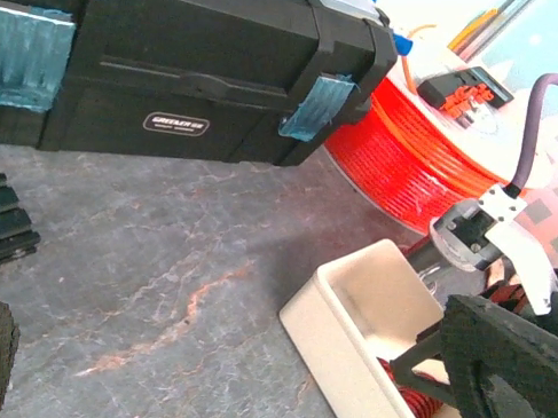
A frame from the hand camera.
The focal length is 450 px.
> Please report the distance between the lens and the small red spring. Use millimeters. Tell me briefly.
About 357 millimetres from the camera.
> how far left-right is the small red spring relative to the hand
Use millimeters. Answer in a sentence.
It comes to 153 millimetres to the right.
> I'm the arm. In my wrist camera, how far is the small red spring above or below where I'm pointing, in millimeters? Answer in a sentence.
Nudge it 244 millimetres down.
